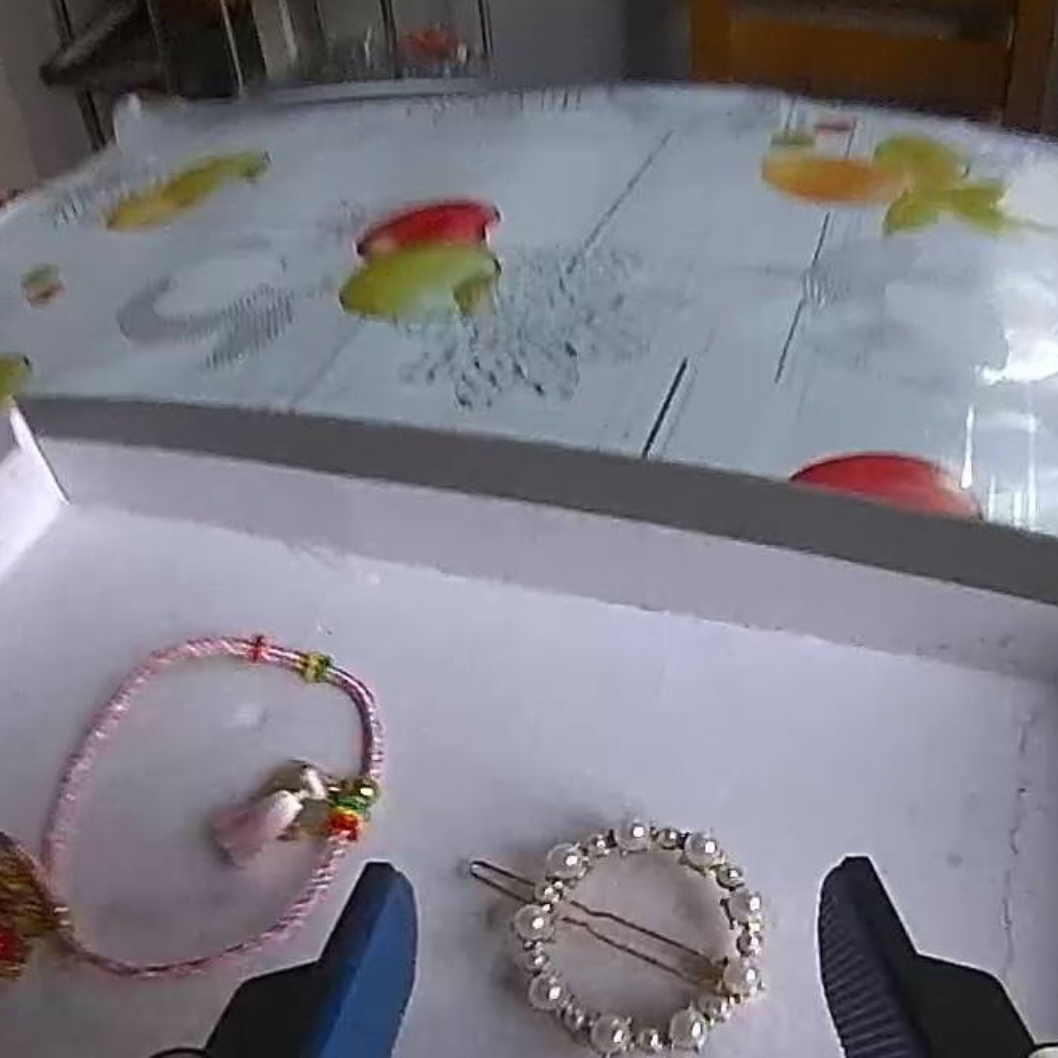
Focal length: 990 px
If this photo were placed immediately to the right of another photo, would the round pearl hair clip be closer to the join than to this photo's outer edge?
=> no
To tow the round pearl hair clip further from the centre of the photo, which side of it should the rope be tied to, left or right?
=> right
